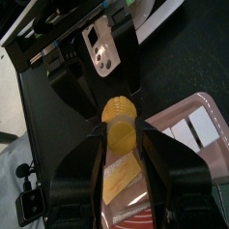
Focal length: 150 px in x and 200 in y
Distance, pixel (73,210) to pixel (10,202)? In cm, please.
63.8 cm.
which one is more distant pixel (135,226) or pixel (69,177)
Pixel (135,226).
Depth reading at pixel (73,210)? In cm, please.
7.1 cm.
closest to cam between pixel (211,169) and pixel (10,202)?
Pixel (211,169).
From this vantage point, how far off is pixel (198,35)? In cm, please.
25.1 cm.
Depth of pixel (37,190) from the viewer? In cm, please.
35.4 cm.
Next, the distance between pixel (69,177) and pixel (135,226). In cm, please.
19.8 cm.
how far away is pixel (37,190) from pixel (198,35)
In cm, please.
41.1 cm.
